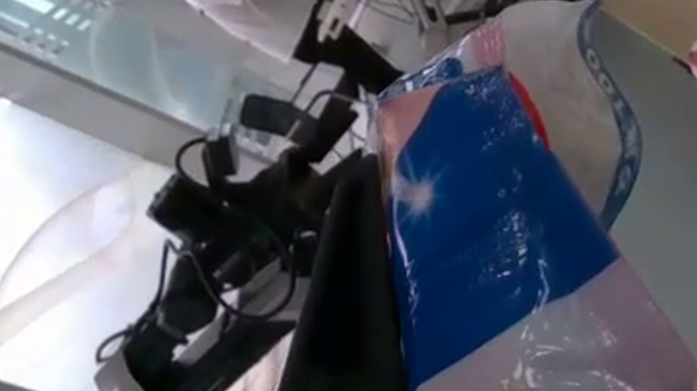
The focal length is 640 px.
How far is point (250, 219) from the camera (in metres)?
0.605

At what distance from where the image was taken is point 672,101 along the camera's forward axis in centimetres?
174.3

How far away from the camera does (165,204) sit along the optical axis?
593 millimetres

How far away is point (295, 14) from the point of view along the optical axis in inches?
115.99

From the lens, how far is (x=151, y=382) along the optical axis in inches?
27.16

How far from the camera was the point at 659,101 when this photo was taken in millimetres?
1795

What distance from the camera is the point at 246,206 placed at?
2.003 feet

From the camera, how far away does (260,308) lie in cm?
64.0

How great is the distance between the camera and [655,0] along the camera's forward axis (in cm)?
75.8
